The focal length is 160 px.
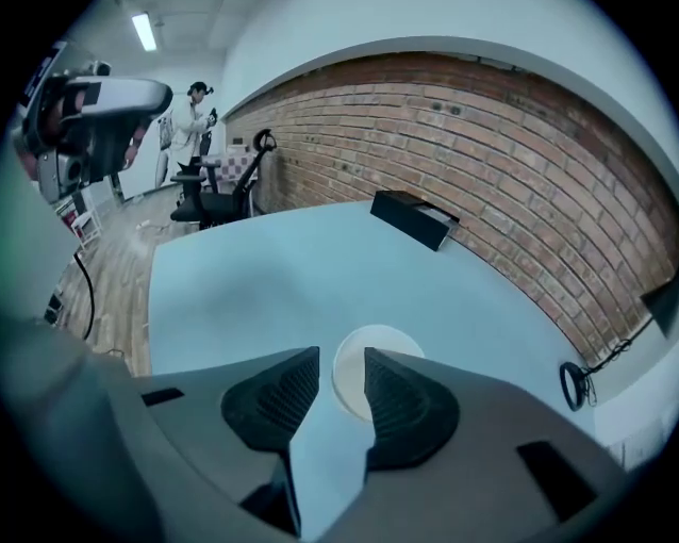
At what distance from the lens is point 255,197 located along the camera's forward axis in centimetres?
194.0

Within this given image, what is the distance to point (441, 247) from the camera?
0.452 metres

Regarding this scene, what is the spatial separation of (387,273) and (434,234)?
0.212m

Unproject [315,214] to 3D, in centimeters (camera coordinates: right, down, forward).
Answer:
(-7.0, -16.6, 45.0)

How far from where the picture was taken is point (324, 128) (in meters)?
0.755

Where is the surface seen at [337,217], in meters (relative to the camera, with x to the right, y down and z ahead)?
(-0.005, -0.158, 0.459)

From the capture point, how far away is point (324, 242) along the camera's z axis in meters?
0.353

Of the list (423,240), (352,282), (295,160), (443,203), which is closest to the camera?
(352,282)

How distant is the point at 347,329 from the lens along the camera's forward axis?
0.707ft

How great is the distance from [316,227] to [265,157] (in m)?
1.623

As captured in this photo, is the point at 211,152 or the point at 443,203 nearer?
the point at 443,203

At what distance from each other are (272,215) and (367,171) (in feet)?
1.754

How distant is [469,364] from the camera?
7.60 inches

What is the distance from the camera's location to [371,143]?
1.998ft

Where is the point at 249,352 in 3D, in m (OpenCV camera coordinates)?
(-0.109, 0.099, 0.169)

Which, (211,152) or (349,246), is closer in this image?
(349,246)

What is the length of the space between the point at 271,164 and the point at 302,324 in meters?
1.690

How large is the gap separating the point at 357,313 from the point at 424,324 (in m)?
0.115

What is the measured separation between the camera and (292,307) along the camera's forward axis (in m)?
0.226

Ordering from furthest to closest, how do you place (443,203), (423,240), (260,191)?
(260,191) → (443,203) → (423,240)

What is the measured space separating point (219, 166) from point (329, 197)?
1139 mm

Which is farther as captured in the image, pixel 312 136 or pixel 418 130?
pixel 312 136

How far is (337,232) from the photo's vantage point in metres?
0.395
